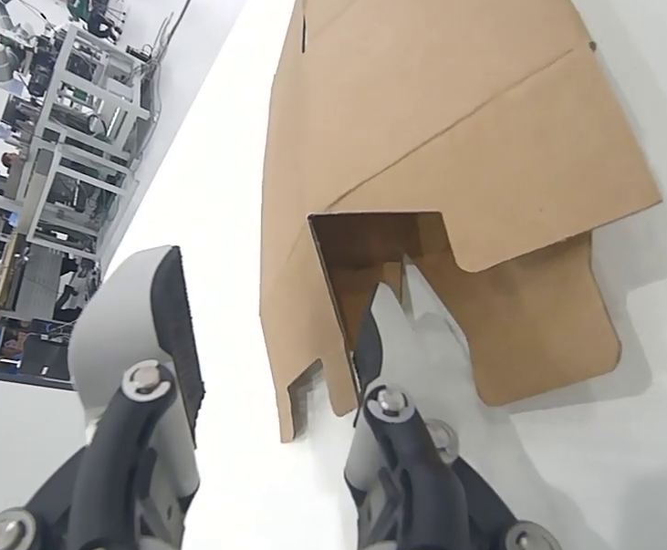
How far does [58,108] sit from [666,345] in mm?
4680

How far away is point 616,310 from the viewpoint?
11.2 centimetres

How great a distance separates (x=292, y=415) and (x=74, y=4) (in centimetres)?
860.9

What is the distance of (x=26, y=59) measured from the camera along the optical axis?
3321 millimetres

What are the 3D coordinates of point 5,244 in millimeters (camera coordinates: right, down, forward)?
(-3220, -315, 3834)

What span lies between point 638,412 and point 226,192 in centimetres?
27.3

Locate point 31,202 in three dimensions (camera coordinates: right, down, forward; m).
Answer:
(-2.665, -0.665, 3.512)

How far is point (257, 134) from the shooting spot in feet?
0.985

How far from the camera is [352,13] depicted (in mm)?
166

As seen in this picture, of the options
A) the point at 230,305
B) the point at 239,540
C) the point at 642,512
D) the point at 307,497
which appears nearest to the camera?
the point at 642,512

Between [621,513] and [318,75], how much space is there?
160 millimetres

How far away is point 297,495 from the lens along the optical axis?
16.8cm

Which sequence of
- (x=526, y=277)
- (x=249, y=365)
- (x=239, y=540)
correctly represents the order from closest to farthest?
(x=526, y=277)
(x=239, y=540)
(x=249, y=365)

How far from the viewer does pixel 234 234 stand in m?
0.286

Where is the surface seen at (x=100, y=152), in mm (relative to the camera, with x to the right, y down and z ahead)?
(-2243, -1201, 3980)

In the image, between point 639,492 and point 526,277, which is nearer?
point 639,492

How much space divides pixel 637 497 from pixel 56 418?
0.755 metres

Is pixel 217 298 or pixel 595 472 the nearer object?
pixel 595 472

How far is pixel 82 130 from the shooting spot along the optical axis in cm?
384.3

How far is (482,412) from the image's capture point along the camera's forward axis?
5.03 inches

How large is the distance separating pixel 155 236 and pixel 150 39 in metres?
5.486

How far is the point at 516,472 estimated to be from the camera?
0.115m

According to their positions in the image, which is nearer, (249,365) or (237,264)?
(249,365)
